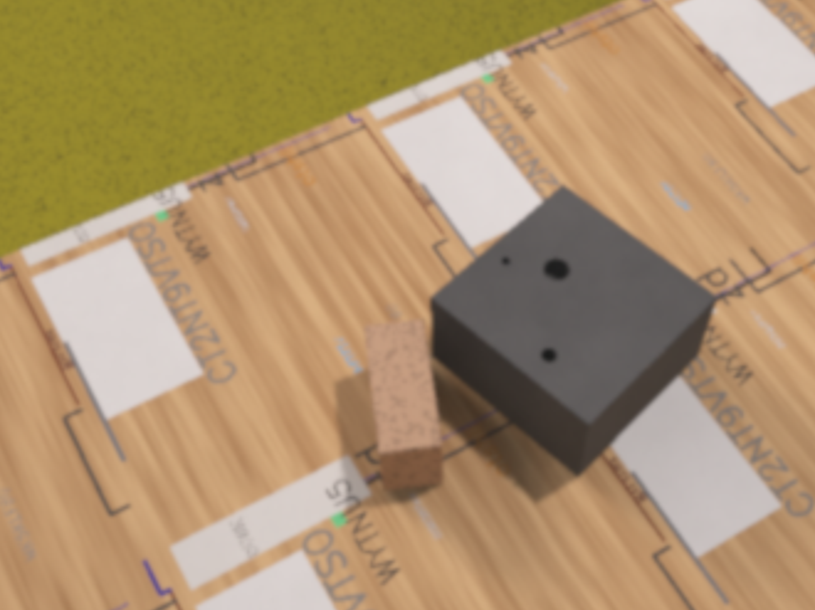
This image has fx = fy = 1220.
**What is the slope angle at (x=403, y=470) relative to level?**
Approx. 90 degrees.

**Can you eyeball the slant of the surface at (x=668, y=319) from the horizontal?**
Approx. 1 degree.

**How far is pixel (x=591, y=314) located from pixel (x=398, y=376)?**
Approx. 87 mm.

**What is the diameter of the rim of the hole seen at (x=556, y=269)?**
Approx. 12 mm.

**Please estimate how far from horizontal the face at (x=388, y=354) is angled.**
Approx. 0 degrees.

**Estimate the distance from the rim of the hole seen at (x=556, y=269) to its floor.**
Approx. 10 mm.

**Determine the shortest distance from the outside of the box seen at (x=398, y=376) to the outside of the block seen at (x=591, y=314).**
Approx. 4 mm.

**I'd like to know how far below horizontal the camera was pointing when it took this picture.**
Approx. 57 degrees.

